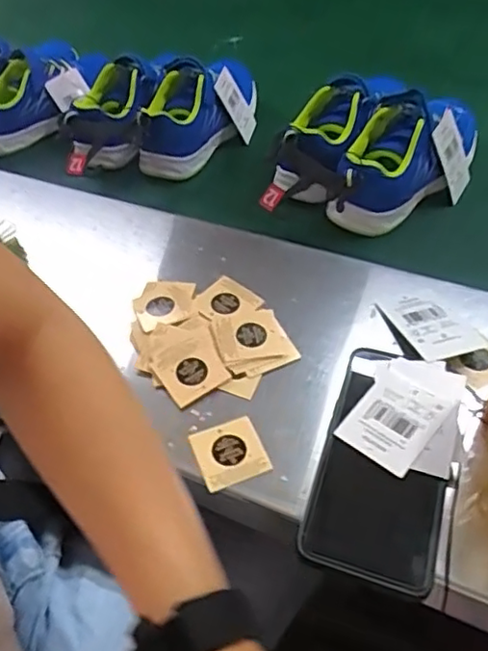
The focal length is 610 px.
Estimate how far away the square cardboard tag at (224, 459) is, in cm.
40.2
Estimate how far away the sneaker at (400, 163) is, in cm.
57.3
